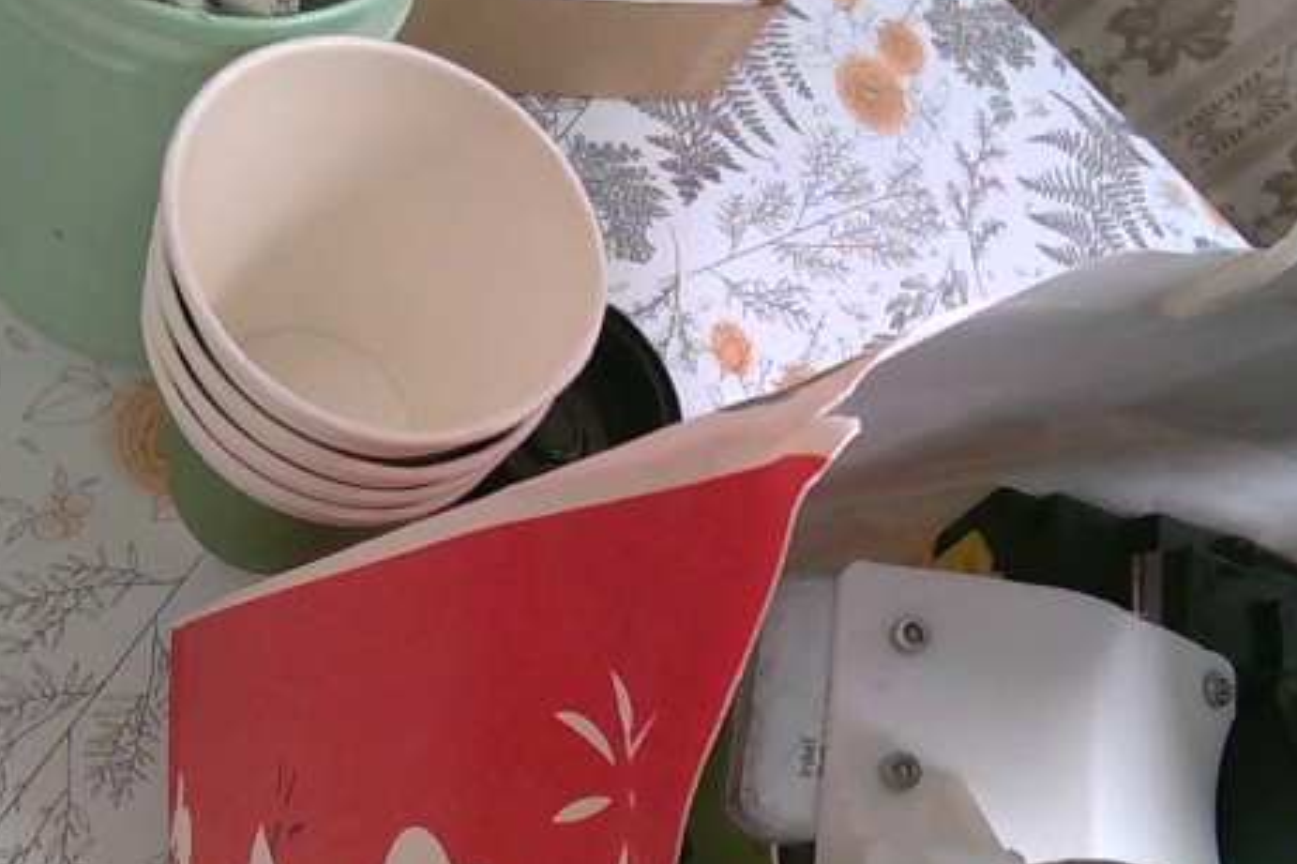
Is the paper bag @ (443, 733) more or less of a hazard to an arm working on the right side of the view than to one on the left? -> less
Moving the cup away from the photo's centre by pulling: which side is the puller on, left or right? -> left
Would swinging the camera left bring the cup closer to the middle of the image? -> yes
